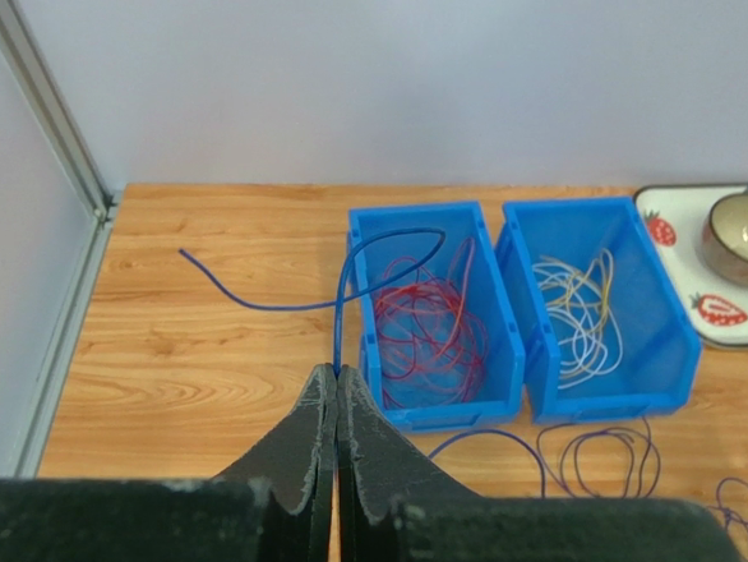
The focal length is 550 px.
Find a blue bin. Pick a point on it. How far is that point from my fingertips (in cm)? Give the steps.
Where the fingertips would meet: pixel (337, 379), depth ≈ 14.9 cm
Blue bin: pixel (561, 229), depth ≈ 66.5 cm
Ahead = object depth - fingertip depth = 66.5 - 14.9 = 51.6 cm
Right of the fingertips ≈ 26.6 cm
Down from the fingertips ≈ -11.8 cm
Straight-line distance = sqrt(ahead^2 + right^2 + down^2) = sqrt(51.6^2 + 26.6^2 + (-11.8)^2) = 59.2 cm
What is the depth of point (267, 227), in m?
0.76
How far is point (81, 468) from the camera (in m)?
0.58
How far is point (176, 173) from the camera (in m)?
0.79
